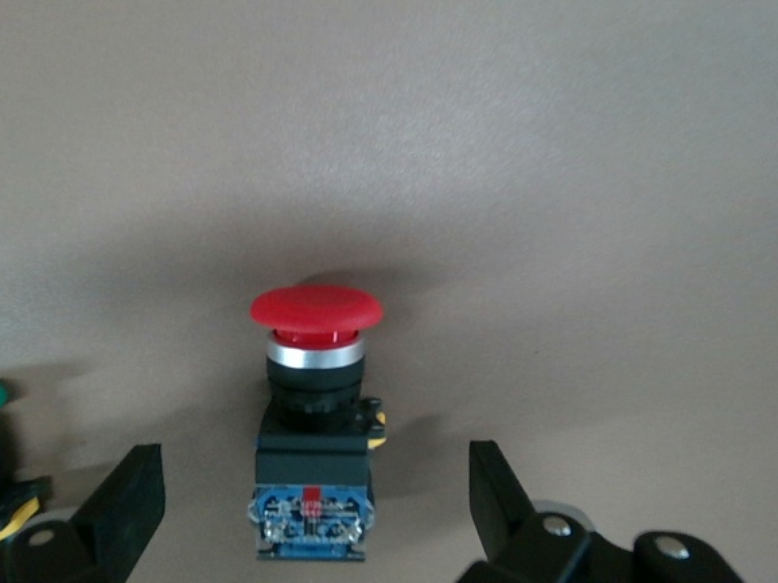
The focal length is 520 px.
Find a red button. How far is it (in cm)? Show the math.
Location: (307, 314)
Endpoints: (252, 315), (381, 315)
Size in pixels = 381 - 252 = 129 px
Actual size ≈ 3.8 cm
Depth = focal length · actual size / size in pixels = 520 · 3.8 / 129 = 15.3 cm
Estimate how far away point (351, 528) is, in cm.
15.7
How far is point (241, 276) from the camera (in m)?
0.17
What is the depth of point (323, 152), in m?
0.17
